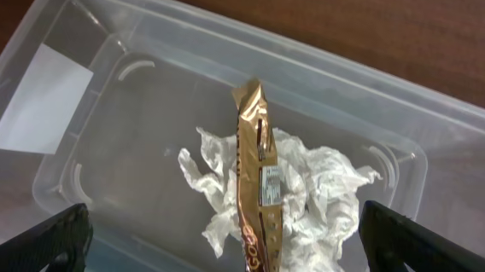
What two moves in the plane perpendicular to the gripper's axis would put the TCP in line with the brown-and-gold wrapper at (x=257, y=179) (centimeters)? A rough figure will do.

Right by 2 centimeters, down by 6 centimeters.

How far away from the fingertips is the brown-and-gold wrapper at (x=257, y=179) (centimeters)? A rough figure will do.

12 centimeters.

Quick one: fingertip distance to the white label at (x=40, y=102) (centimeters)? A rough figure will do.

20 centimeters.

